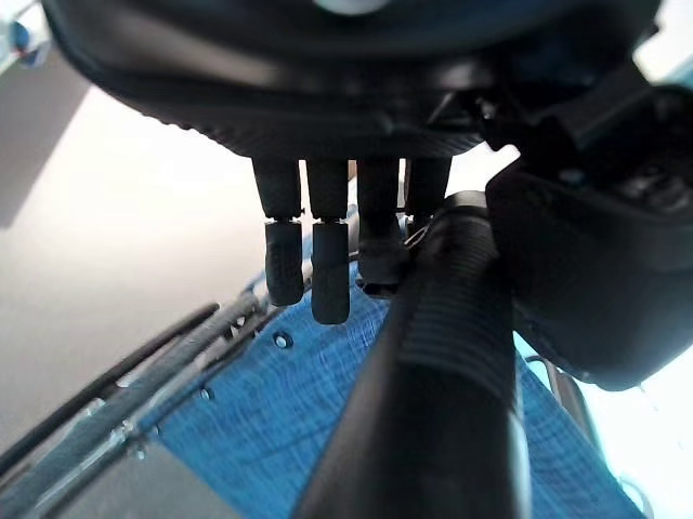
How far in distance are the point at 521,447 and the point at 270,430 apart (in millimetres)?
174

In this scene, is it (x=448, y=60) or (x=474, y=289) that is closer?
(x=448, y=60)

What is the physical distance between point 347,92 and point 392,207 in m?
0.05

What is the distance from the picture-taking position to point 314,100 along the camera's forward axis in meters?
0.06

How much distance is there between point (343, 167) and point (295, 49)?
0.165ft

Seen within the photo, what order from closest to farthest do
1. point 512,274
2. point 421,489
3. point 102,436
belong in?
1. point 421,489
2. point 512,274
3. point 102,436

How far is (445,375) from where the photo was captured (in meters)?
0.06

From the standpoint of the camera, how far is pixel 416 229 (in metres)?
0.12

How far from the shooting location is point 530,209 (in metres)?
0.07

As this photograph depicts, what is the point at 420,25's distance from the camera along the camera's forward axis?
0.05 m

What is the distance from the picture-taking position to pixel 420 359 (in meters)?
0.06

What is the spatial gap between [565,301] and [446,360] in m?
0.03

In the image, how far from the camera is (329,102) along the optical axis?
62 millimetres

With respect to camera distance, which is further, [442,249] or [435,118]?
[442,249]

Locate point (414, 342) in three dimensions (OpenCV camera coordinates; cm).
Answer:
(1.1, 1.5, 6.8)

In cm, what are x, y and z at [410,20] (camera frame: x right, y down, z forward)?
(0.7, -3.6, 4.7)

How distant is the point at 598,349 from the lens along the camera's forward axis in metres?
0.07

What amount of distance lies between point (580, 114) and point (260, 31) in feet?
0.17

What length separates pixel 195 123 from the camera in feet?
0.22

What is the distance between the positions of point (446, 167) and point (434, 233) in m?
0.03

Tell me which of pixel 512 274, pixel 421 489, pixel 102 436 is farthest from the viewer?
pixel 102 436

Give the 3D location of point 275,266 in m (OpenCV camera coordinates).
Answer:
(-0.031, -0.002, 0.116)

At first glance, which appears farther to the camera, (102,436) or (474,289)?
(102,436)
